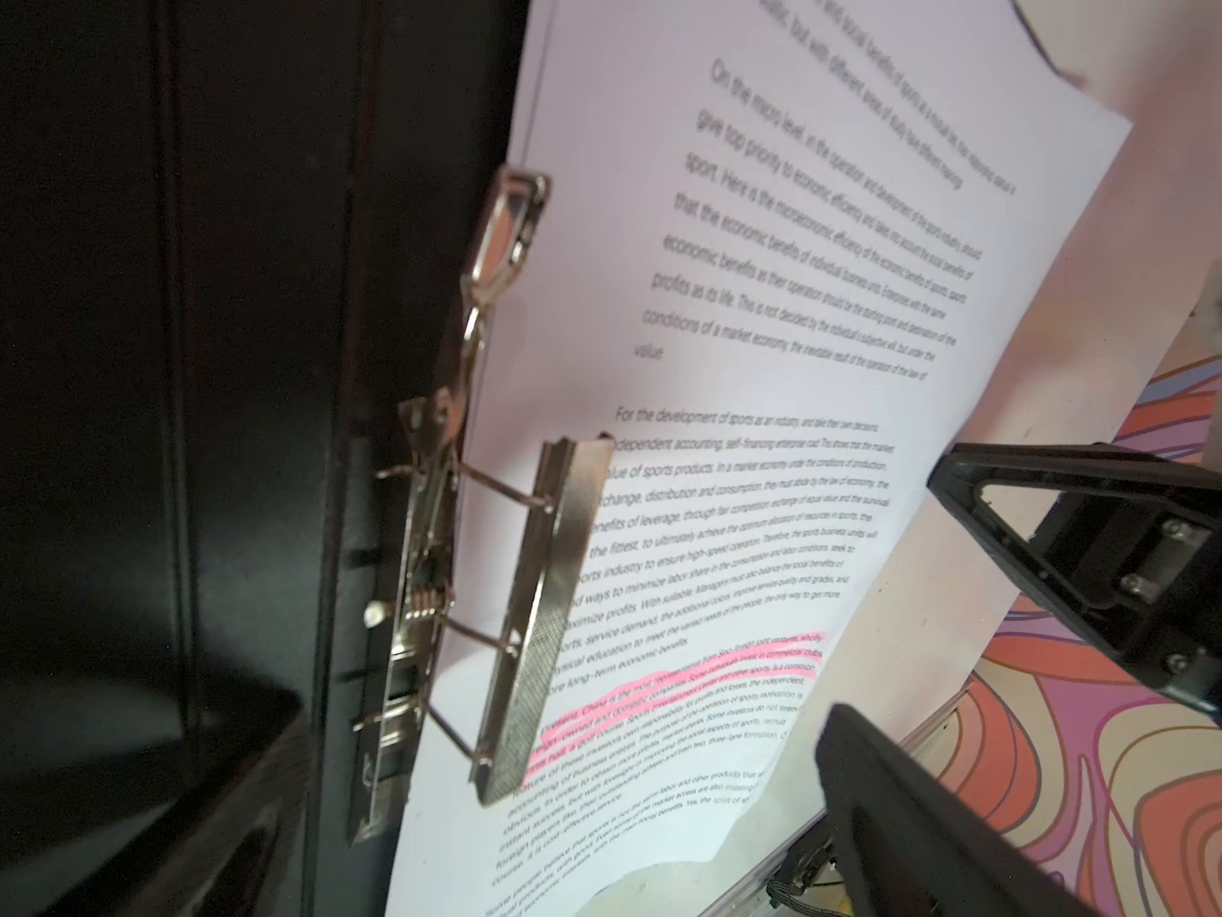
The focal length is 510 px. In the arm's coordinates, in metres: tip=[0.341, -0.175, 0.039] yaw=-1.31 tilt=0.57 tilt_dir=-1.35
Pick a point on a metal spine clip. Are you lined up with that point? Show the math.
Metal spine clip: at (532, 626)
Where the gripper would land: (541, 734)
Offset right in the image ~ -0.002 m
Offset up in the image ~ 0.027 m
Image right, in the arm's axes = (cos(yaw), sin(yaw)) = (cos(-1.31), sin(-1.31)) = (0.258, -0.966)
Image up, in the arm's axes = (-sin(yaw), cos(yaw)) = (0.966, 0.258)
Move = offset right * image right + offset up * image up = -0.002 * (0.258, -0.966) + 0.027 * (0.966, 0.258) = (0.026, 0.009) m
Goal = tip + move = (0.341, -0.175) + (0.026, 0.009) = (0.367, -0.166) m
Length of the move = sqrt(0.026**2 + 0.009**2) = 0.028 m
Lined up (within 0.02 m)? 0.028 >= 0.02, so no
